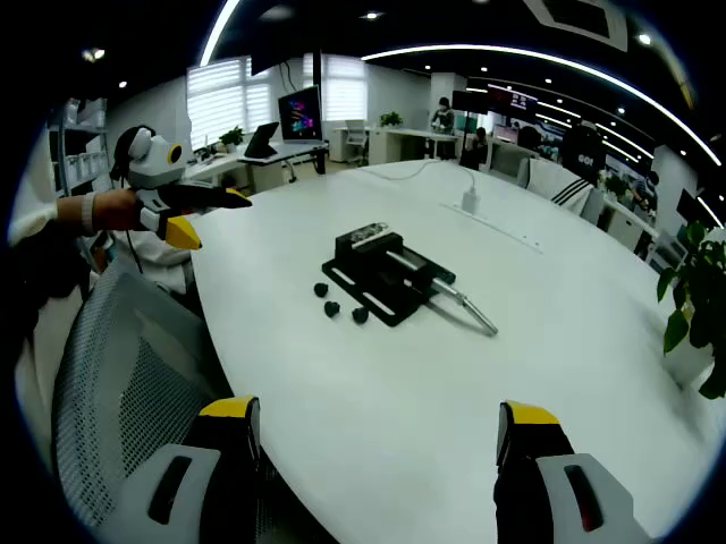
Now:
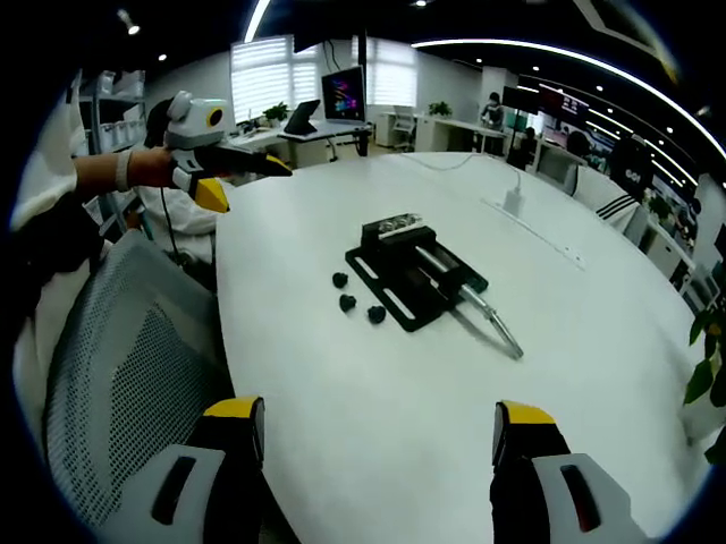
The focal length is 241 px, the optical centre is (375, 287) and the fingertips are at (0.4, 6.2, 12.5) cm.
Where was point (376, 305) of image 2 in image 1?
[359, 307]
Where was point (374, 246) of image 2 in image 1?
[348, 256]
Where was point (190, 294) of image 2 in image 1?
[178, 318]
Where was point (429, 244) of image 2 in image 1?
[397, 248]
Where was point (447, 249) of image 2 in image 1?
[413, 251]
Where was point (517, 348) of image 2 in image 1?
[492, 327]
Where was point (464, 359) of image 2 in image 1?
[444, 343]
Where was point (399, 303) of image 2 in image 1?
[379, 302]
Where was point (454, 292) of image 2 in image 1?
[426, 287]
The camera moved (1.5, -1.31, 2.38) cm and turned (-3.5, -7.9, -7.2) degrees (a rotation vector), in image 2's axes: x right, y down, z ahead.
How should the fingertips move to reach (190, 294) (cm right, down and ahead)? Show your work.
In image 1: (178, 318)
Lens distortion: too large to triangulate
Estimated depth ≈ 23.4 cm
Right of the camera ≈ -23.0 cm
Down from the camera ≈ 0.8 cm
From the fingertips = (right, down, depth) - fingertips = (-23.0, 0.8, 23.4) - (0.4, 6.2, 12.5) = (-23.4, -5.4, 10.9) cm
Would the fingertips close on that exact spot? no
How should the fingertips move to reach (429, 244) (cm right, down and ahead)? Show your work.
In image 1: (397, 248)
Lens distortion: small
With the camera's turn undone = (397, 248) rotated by (3.5, 7.9, 7.2) degrees = (437, 237)
Disparity in x = 437 - 429 = 8 px, too small to triangulate
Estimated depth ≈ 31.0 cm
Right of the camera ≈ 7.1 cm
Down from the camera ≈ -5.7 cm
From the fingertips = (right, down, depth) - fingertips = (7.1, -5.7, 31.0) - (0.4, 6.2, 12.5) = (6.7, -11.9, 18.5) cm
Would the fingertips close on that exact spot? no
